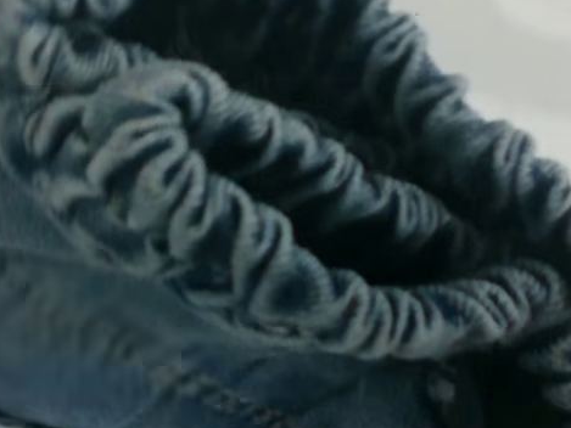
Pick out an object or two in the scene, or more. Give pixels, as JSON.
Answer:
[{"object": "ruched waistband", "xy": [272, 231]}]

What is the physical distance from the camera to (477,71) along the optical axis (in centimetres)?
48.5

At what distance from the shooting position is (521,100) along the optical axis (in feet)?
1.650

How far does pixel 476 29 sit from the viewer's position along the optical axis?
1.620 feet

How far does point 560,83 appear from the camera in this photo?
0.530 meters

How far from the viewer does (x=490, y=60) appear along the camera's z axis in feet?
1.621
